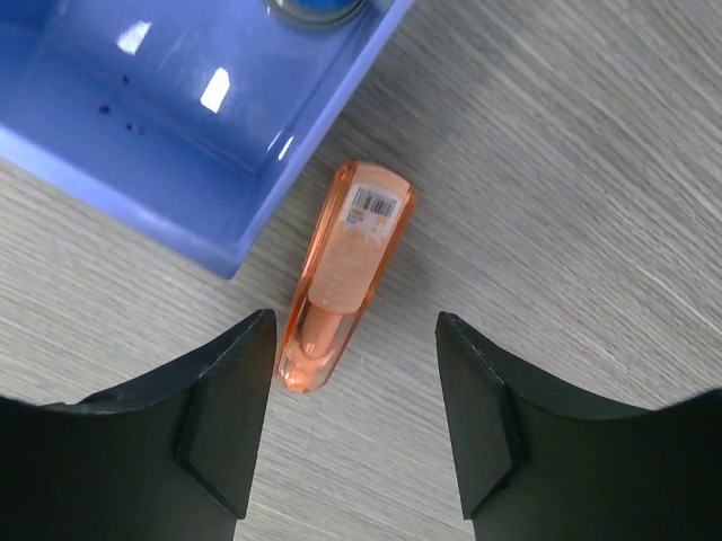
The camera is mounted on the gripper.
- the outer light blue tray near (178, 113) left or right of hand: left
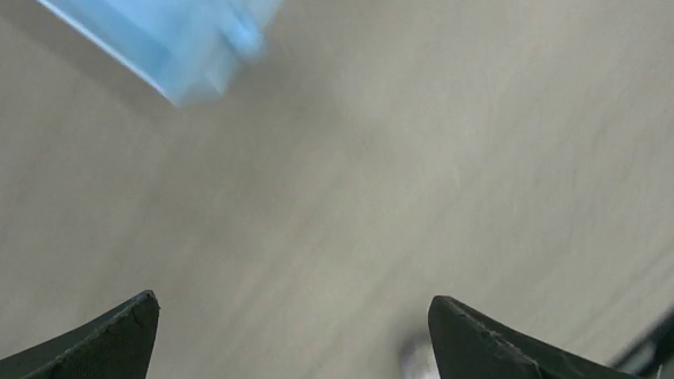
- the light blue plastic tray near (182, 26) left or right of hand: left
